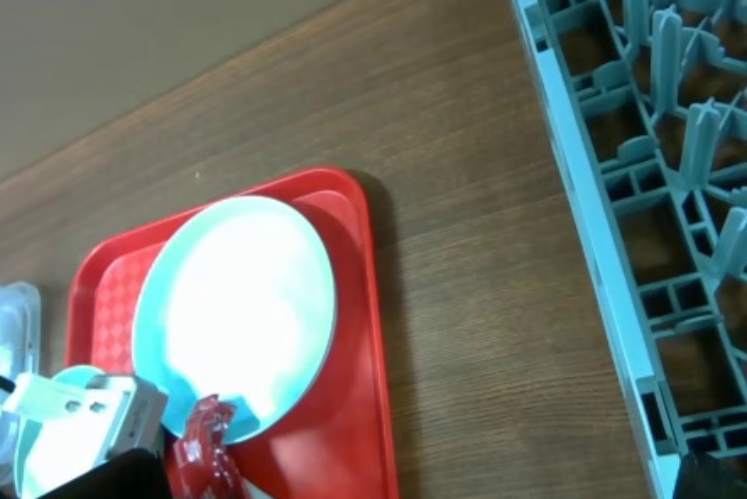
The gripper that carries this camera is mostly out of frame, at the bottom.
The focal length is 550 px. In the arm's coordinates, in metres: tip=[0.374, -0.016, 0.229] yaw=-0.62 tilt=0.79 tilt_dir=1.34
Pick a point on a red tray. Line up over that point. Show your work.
Red tray: pixel (318, 462)
Going straight down, the gripper lands at: (571, 451)
Error right in the image ≈ -0.164 m
Error up in the image ≈ -0.009 m
Image right, in the arm's axes = (cos(yaw), sin(yaw)) = (cos(-0.62), sin(-0.62)) = (0.814, -0.581)
Image up, in the arm's axes = (-sin(yaw), cos(yaw)) = (0.581, 0.814)
Move = error right * image right + error up * image up = -0.164 * (0.814, -0.581) + (-0.009) * (0.581, 0.814) = (-0.139, 0.088) m
Target = tip + move = (0.374, -0.016) + (-0.139, 0.088) = (0.235, 0.072) m
Length of the move = sqrt((-0.139)^2 + 0.088^2) = 0.165 m
Lined up already (within 0.02 m)? 0.165 >= 0.02, so no
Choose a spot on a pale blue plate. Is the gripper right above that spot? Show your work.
Pale blue plate: pixel (237, 301)
Going straight down, the gripper lands at: (571, 451)
Error right in the image ≈ -0.242 m
Error up in the image ≈ 0.107 m
Image right, in the arm's axes = (cos(yaw), sin(yaw)) = (cos(-0.62), sin(-0.62)) = (0.814, -0.581)
Image up, in the arm's axes = (-sin(yaw), cos(yaw)) = (0.581, 0.814)
Move = error right * image right + error up * image up = -0.242 * (0.814, -0.581) + 0.107 * (0.581, 0.814) = (-0.135, 0.228) m
Target = tip + move = (0.374, -0.016) + (-0.135, 0.228) = (0.239, 0.212) m
Length of the move = sqrt((-0.135)^2 + 0.228^2) = 0.265 m
Lined up (within 0.02 m)? 0.265 >= 0.02, so no
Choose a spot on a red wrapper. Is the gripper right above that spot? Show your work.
Red wrapper: pixel (210, 479)
Going straight down, the gripper lands at: (571, 451)
Error right in the image ≈ -0.232 m
Error up in the image ≈ -0.021 m
Image right, in the arm's axes = (cos(yaw), sin(yaw)) = (cos(-0.62), sin(-0.62)) = (0.814, -0.581)
Image up, in the arm's axes = (-sin(yaw), cos(yaw)) = (0.581, 0.814)
Move = error right * image right + error up * image up = -0.232 * (0.814, -0.581) + (-0.021) * (0.581, 0.814) = (-0.201, 0.118) m
Target = tip + move = (0.374, -0.016) + (-0.201, 0.118) = (0.173, 0.102) m
Length of the move = sqrt((-0.201)^2 + 0.118^2) = 0.233 m
Lined up (within 0.02 m)? 0.233 >= 0.02, so no
